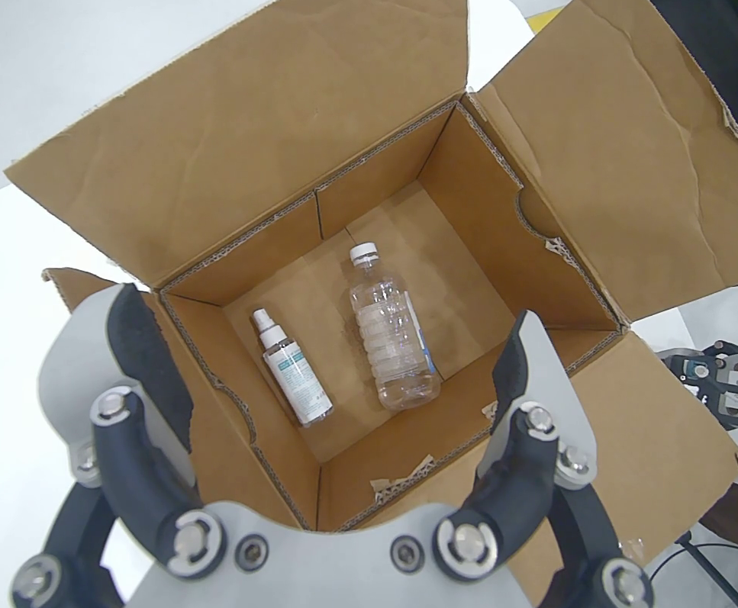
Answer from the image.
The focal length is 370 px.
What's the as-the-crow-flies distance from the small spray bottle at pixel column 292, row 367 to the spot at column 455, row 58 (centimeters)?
My estimate is 31.5 cm.
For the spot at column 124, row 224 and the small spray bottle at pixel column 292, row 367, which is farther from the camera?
That would be the small spray bottle at pixel column 292, row 367.
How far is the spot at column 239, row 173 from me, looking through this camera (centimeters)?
24.0 cm or so.
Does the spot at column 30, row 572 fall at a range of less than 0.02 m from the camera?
nope
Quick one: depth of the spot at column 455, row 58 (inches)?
10.7 in or so.
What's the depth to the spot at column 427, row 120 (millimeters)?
That's 300 mm.
